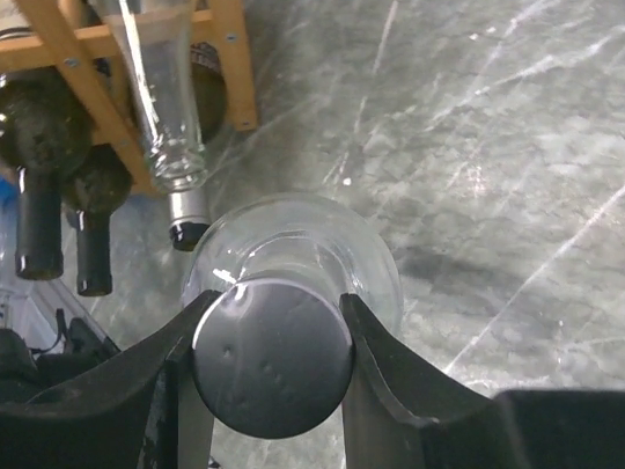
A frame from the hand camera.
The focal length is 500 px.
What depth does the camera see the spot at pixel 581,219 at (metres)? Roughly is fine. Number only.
0.25

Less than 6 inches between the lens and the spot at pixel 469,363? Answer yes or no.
no

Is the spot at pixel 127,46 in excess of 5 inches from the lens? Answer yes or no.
yes

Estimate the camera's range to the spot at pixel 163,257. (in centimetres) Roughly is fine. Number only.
52

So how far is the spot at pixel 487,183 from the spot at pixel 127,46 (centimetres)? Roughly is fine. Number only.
21

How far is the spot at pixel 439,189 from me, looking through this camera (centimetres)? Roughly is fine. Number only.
31

